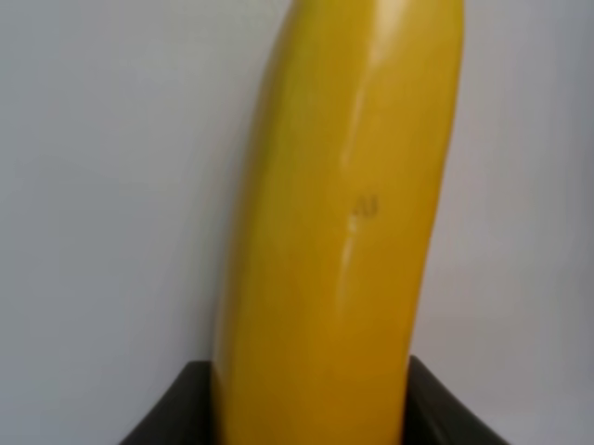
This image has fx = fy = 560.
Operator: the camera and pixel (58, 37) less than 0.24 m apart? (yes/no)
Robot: Yes.
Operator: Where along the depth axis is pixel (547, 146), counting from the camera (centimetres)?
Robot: I'd say 12.4 cm.
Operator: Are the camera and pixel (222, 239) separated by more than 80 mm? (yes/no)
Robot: Yes.
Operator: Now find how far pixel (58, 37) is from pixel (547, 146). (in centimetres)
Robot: About 10.5 cm, straight-line.
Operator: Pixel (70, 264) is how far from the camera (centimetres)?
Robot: The camera is 12.4 cm from pixel (70, 264).
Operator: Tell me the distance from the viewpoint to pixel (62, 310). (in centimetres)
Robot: Looks like 12.6 cm.
